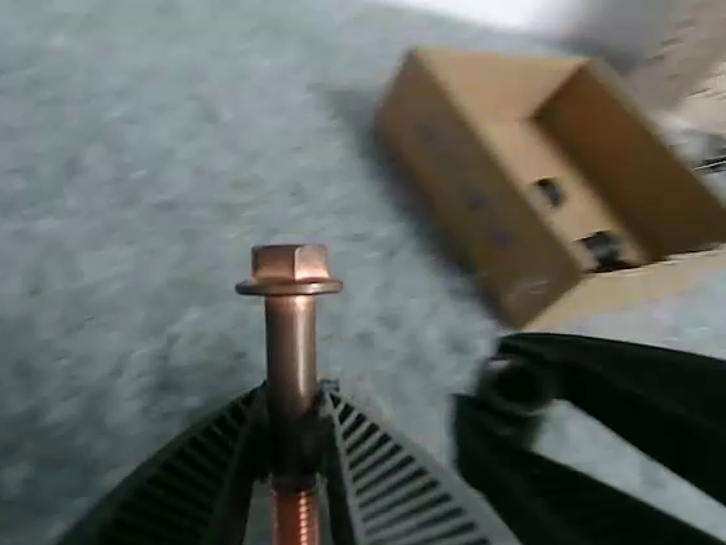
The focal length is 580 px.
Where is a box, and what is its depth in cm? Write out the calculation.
Pixel: (469, 141)
Endpoints: (459, 51), (642, 300)
Apparent span = sqrt((642 - 459)^2 + (300 - 51)^2) = 309 px
True span: about 16.1 cm
Depth = focal length * true span / apparent span = 580 * 16.1 / 309 = 30.2 cm
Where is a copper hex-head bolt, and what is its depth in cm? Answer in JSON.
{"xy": [290, 275], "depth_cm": 10.6}
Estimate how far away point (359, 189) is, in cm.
30.5
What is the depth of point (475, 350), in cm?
26.1
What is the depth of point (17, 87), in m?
0.269
